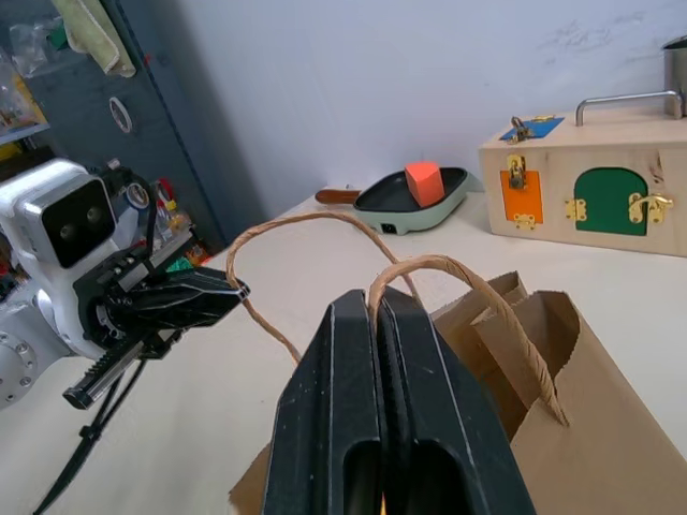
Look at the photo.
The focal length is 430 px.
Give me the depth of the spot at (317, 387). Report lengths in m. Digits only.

0.066

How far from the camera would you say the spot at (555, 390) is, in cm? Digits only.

14.5

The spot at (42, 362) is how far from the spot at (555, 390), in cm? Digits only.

30.0

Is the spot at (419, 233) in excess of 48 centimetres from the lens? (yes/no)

yes

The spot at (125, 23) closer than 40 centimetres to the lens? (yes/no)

no

